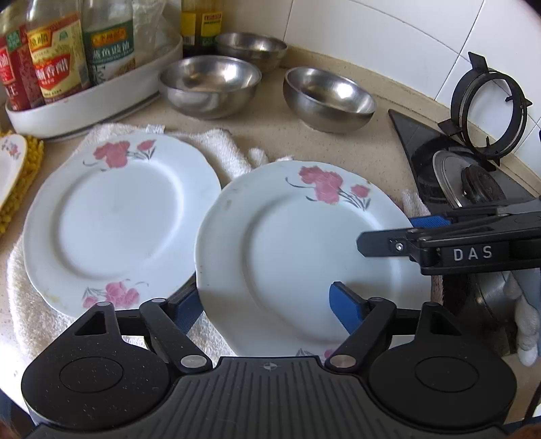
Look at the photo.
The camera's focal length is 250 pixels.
deeper of the white tray at x=85, y=105 and the surface at x=106, y=238 = The white tray at x=85, y=105
deeper of the surface at x=352, y=79 and the surface at x=111, y=229 = The surface at x=352, y=79
deeper of the surface at x=292, y=40 and the surface at x=167, y=245 = The surface at x=292, y=40
the surface at x=424, y=68 ↔ the white tray at x=85, y=105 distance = 21.1 inches
depth to the surface at x=424, y=68 = 13.3 inches
distance from camera to the surface at x=393, y=108 = 15.1 inches
the surface at x=393, y=108 distance from the surface at x=167, y=245 = 17.0 inches
